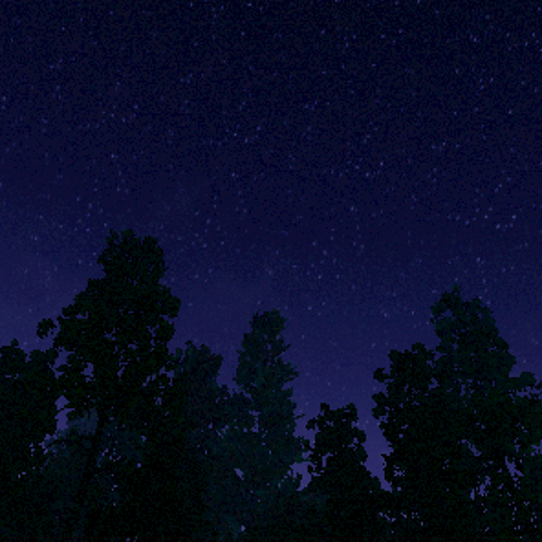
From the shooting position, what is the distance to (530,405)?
226 feet

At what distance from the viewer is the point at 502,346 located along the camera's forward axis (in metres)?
81.6

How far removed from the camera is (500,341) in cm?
8311

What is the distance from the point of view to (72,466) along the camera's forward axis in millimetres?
81235

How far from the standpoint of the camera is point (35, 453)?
71808mm

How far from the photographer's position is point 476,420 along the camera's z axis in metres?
71.4

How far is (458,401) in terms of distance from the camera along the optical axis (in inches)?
3178

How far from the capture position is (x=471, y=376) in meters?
84.2
